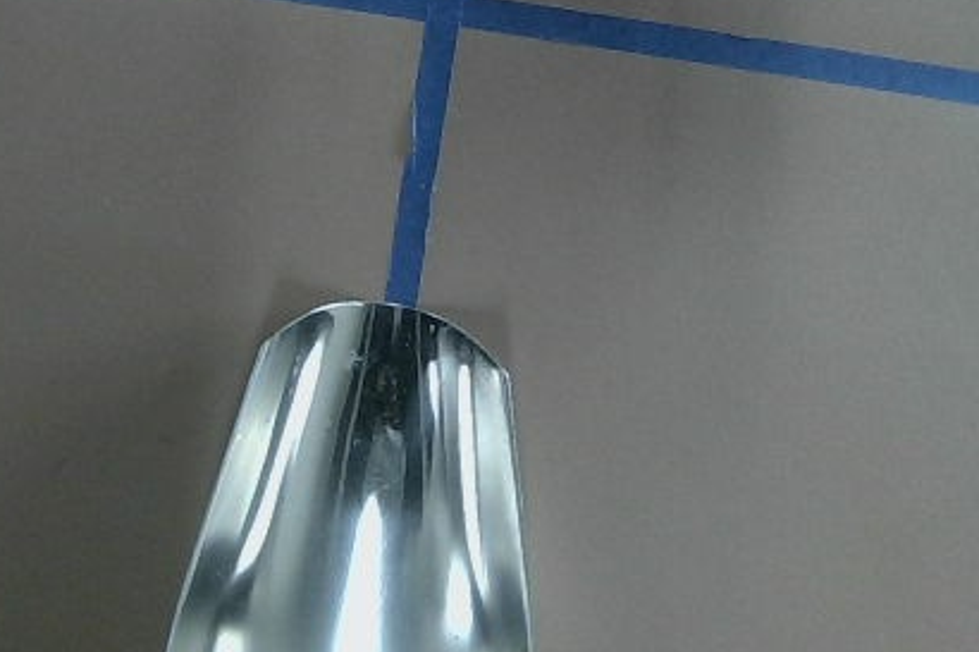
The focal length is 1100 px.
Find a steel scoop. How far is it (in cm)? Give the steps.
Location: (347, 591)
Endpoints: (194, 552), (524, 552)
Size in pixels = 524 - 194 = 330 px
Actual size ≈ 9.2 cm
Depth = focal length * actual size / size in pixels = 1100 * 9.2 / 330 = 30.7 cm
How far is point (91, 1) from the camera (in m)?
0.322
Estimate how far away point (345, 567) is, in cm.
30.3
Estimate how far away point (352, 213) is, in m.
0.327
